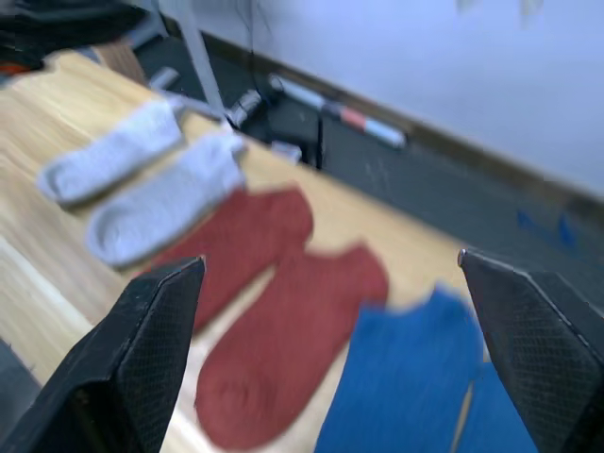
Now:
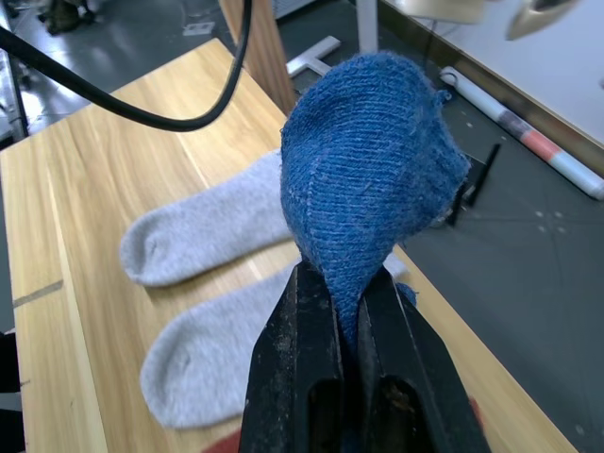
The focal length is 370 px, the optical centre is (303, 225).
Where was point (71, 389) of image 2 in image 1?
[23, 288]
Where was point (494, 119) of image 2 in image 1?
[318, 109]
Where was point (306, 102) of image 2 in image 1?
moved
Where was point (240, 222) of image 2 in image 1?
[130, 150]
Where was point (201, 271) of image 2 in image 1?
[110, 184]
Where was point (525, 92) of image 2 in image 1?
[333, 84]
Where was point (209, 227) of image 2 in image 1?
[108, 159]
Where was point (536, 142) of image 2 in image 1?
[351, 118]
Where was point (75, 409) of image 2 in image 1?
[33, 297]
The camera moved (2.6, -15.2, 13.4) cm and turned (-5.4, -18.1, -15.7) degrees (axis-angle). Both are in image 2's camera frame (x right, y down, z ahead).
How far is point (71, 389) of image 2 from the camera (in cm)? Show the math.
In image 1: (23, 288)
Lens distortion: small
Without the rotation = (23, 288) rotated by (5.4, 18.1, 15.7) degrees = (174, 195)
Shift in y = 195 - 389 = -194 px
Pixels from centre = 195 - 225 = -30 px
Depth = (focal length · move down - pixels from centre · move ahead) / shift = (370 · (-15.2) - (-30) · 13.4) / (-194) = (-5624 - (-402)) / (-194) = -5222 / (-194) = 26.9 cm
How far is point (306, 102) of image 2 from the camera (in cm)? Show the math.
In image 1: it moved, so can't triangulate
Estimated depth ≈ 8.7 cm
